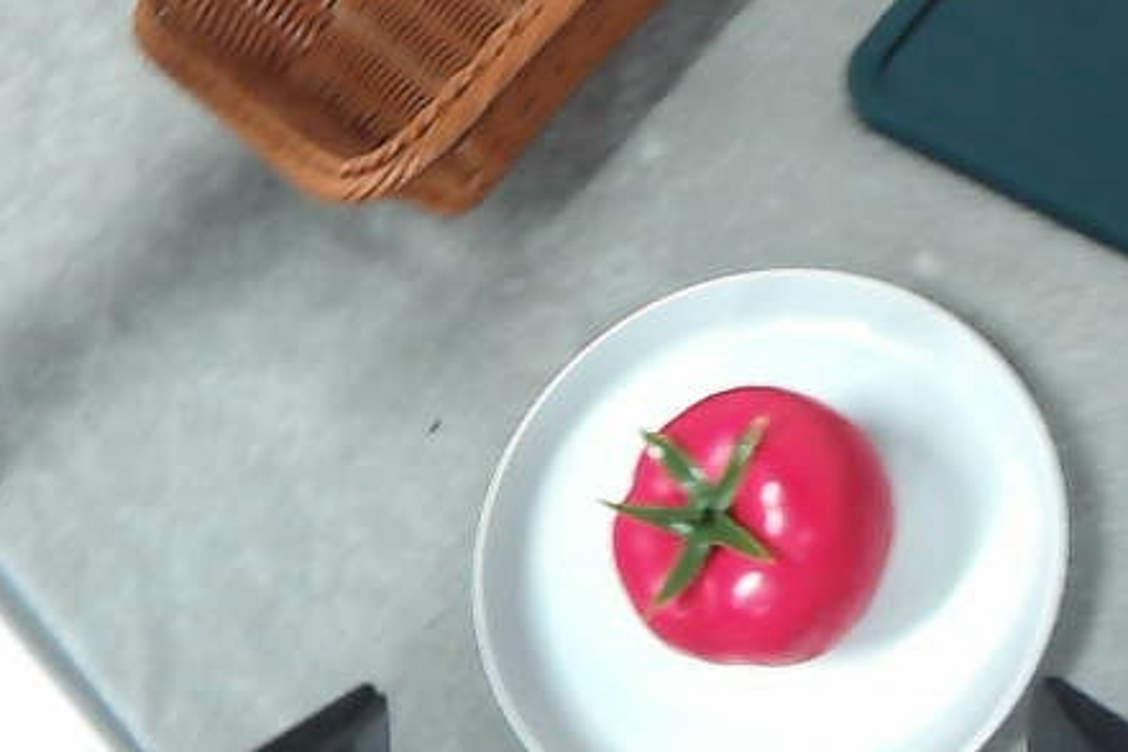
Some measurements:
**Would carrying the tomato near [753, 520] to the basket near [384, 67] move it farther from the camera or closer to the camera?**
farther

**Locate the tomato near [753, 520] first; is the basket near [384, 67] on its left or right side in the image?**
left

**I'm curious, is the tomato near [753, 520] wider than 4.2 cm? (yes/no)**
yes

**Relative to the basket near [384, 67], is the tomato near [753, 520] up or down in the image?**
down

